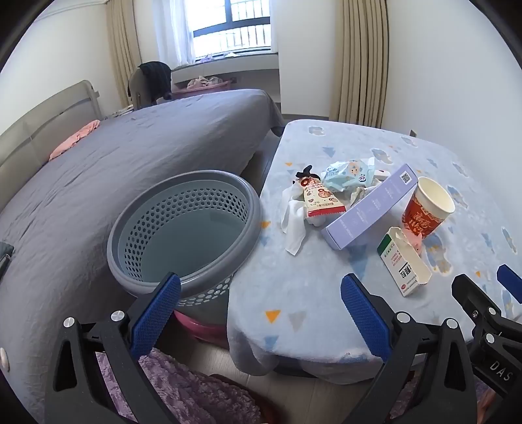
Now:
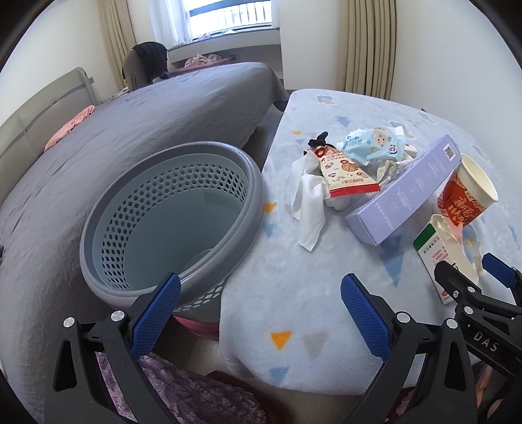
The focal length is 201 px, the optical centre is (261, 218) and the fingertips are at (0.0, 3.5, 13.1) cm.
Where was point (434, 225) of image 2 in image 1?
[390, 235]
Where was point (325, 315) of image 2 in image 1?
[304, 300]
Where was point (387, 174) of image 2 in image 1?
[358, 198]
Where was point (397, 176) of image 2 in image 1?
[361, 199]
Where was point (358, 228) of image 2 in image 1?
[328, 238]
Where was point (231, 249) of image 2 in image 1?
[237, 253]
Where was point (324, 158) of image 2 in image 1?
[307, 187]
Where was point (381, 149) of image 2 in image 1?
[353, 178]
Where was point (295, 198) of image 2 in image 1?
[284, 217]
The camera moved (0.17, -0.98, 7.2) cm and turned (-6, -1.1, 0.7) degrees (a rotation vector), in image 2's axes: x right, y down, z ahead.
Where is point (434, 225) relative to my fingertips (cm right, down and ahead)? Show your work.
In image 1: (390, 235)
Lens distortion: too large to triangulate
Depth by eye ~ 13.6 cm
Right of the camera ~ 16.1 cm
Down from the camera ~ 0.6 cm
Offset = (right, down, depth) - fingertips = (16.1, 0.6, 13.6) - (0.0, 3.5, 13.1) = (16.1, -2.9, 0.5) cm
Between the fingers? no
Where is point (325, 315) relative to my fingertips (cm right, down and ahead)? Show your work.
In image 1: (304, 300)
Lens distortion: too large to triangulate
Depth by eye ~ 14.0 cm
Right of the camera ~ 5.0 cm
Down from the camera ~ 7.6 cm
Offset = (right, down, depth) - fingertips = (5.0, 7.6, 14.0) - (0.0, 3.5, 13.1) = (5.0, 4.1, 0.9) cm
Between the fingers? no
